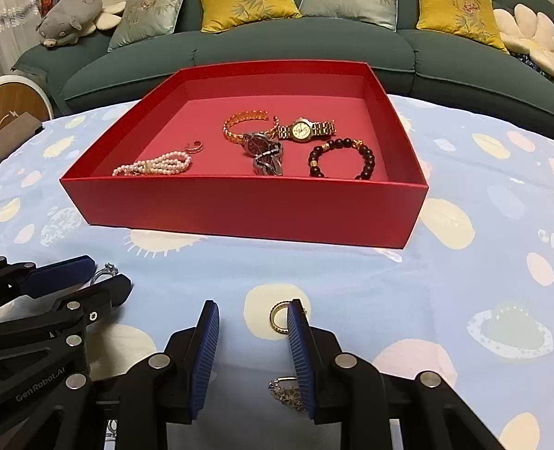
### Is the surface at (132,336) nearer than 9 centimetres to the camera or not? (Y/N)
N

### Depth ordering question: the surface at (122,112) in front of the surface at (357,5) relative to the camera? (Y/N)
Y

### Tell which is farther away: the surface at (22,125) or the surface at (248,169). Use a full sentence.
Comparing the surface at (22,125) with the surface at (248,169), the object at greater depth is the surface at (22,125).

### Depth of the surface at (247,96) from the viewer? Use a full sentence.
The range from the camera to the surface at (247,96) is 33.8 centimetres.

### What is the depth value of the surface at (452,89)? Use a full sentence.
Seen from the camera, the surface at (452,89) lies at a depth of 67.4 centimetres.

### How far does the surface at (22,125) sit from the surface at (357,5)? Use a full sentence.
In the real scene, the surface at (357,5) and the surface at (22,125) are separated by 120.4 centimetres, point to point.

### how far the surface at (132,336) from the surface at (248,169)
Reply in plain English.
Straight-line distance, the surface at (132,336) to the surface at (248,169): 15.4 centimetres.

